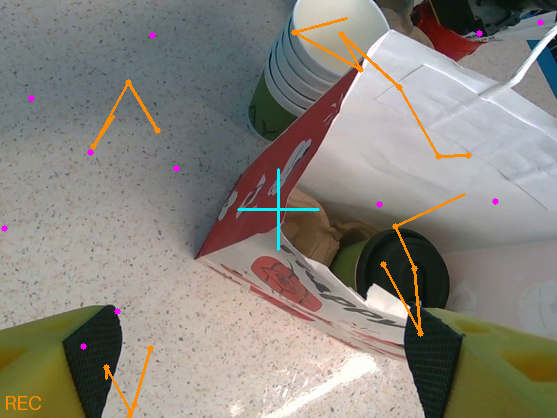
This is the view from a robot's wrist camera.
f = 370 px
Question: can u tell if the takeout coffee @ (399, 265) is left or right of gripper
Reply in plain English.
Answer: Hmm, right.

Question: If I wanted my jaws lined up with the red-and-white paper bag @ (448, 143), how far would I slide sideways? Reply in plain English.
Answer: About 0.119 metres to the right, I think.

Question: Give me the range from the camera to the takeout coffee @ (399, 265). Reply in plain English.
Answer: I'd estimate 0.304 metres.

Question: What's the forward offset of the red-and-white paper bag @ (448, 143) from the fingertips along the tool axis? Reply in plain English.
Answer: The red-and-white paper bag @ (448, 143): 0.159 metres.

